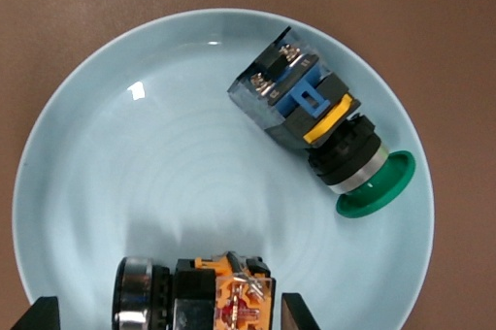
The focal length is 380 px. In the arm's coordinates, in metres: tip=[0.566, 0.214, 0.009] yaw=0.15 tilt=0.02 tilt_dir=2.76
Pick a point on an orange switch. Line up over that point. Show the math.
Orange switch: pixel (199, 303)
Going straight down, the gripper lands at: (172, 302)
Error right in the picture ≈ 0.012 m
Error up in the picture ≈ 0.007 m
Picture right, in the arm's axes = (cos(yaw), sin(yaw)) = (cos(0.15), sin(0.15)) = (0.989, 0.149)
Picture up, in the arm's axes = (-sin(yaw), cos(yaw)) = (-0.149, 0.989)
Move = error right × picture right + error up × picture up = 0.012 × (0.989, 0.149) + 0.007 × (-0.149, 0.989) = (0.011, 0.009) m
Target = tip + move = (0.566, 0.214) + (0.011, 0.009) = (0.577, 0.223) m
Length of the move = √(0.011² + 0.009²) = 0.014 m
Lined up to begin with (within 0.02 m)? 0.014 < 0.02, so yes
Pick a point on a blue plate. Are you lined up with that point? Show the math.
Blue plate: pixel (77, 165)
Going straight down, the gripper lands at: (172, 302)
Error right in the picture ≈ -0.045 m
Error up in the picture ≈ 0.060 m
Picture right, in the arm's axes = (cos(yaw), sin(yaw)) = (cos(0.15), sin(0.15)) = (0.989, 0.149)
Picture up, in the arm's axes = (-sin(yaw), cos(yaw)) = (-0.149, 0.989)
Move = error right × picture right + error up × picture up = -0.045 × (0.989, 0.149) + 0.060 × (-0.149, 0.989) = (-0.053, 0.053) m
Target = tip + move = (0.566, 0.214) + (-0.053, 0.053) = (0.513, 0.267) m
Length of the move = √((-0.053)² + 0.053²) = 0.075 m
Lined up (within 0.02 m)? 0.075 ≥ 0.02, so no
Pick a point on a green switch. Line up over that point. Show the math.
Green switch: pixel (318, 132)
Going straight down, the gripper lands at: (172, 302)
Error right in the picture ≈ 0.059 m
Error up in the picture ≈ 0.073 m
Picture right, in the arm's axes = (cos(yaw), sin(yaw)) = (cos(0.15), sin(0.15)) = (0.989, 0.149)
Picture up, in the arm's axes = (-sin(yaw), cos(yaw)) = (-0.149, 0.989)
Move = error right × picture right + error up × picture up = 0.059 × (0.989, 0.149) + 0.073 × (-0.149, 0.989) = (0.047, 0.081) m
Target = tip + move = (0.566, 0.214) + (0.047, 0.081) = (0.613, 0.295) m
Length of the move = √(0.047² + 0.081²) = 0.094 m
Lined up to begin with (within 0.02 m)? 0.094 ≥ 0.02, so no
